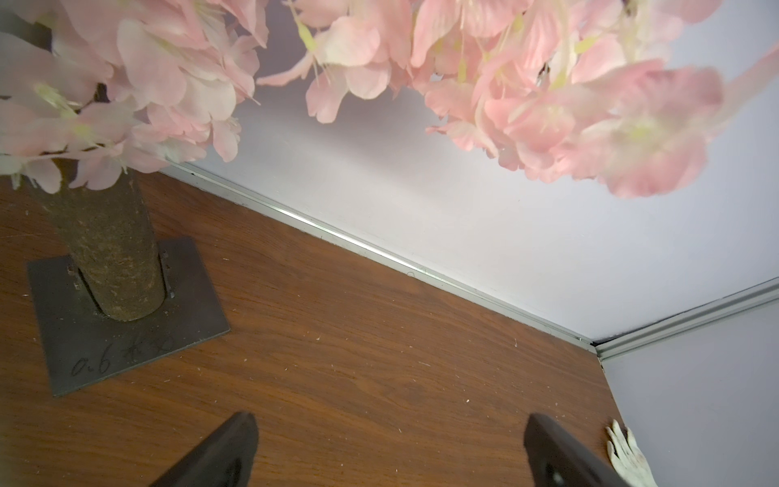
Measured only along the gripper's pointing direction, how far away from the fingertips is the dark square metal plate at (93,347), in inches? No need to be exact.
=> 5
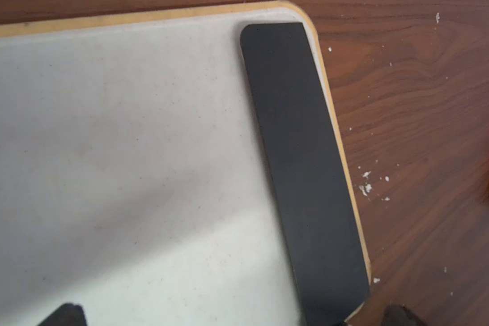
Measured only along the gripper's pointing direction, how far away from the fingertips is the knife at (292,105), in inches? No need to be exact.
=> 4
